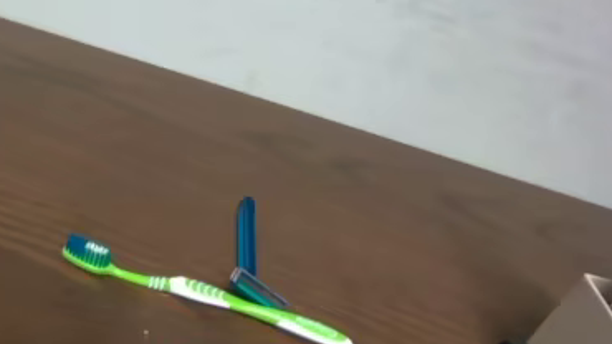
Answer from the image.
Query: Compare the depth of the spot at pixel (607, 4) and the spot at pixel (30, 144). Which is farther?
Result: spot at pixel (607, 4)
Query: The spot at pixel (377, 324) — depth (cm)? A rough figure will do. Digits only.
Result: 37
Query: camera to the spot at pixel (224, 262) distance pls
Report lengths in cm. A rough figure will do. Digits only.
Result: 36
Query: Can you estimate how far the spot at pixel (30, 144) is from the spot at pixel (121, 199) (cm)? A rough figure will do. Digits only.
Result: 9
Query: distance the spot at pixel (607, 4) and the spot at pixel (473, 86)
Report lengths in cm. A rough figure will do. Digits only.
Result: 14
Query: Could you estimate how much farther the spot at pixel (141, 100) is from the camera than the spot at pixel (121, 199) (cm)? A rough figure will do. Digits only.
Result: 14
